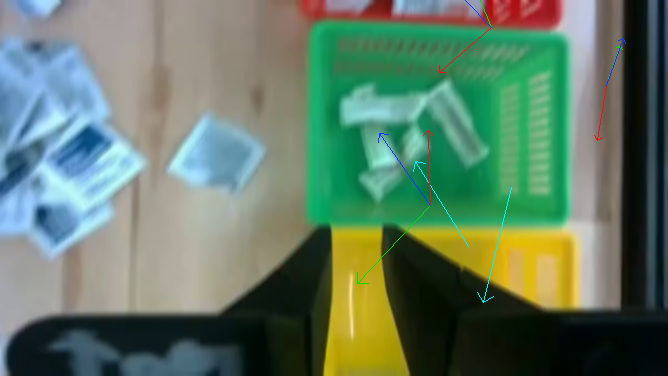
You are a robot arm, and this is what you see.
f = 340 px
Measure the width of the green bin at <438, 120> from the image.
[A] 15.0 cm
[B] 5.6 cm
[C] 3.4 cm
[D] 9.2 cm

[A] 15.0 cm

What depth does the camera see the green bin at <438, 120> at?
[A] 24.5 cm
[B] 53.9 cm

[A] 24.5 cm

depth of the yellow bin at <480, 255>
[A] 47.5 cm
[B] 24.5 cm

[B] 24.5 cm

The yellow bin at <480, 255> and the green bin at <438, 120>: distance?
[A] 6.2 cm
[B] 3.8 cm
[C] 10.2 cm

[C] 10.2 cm

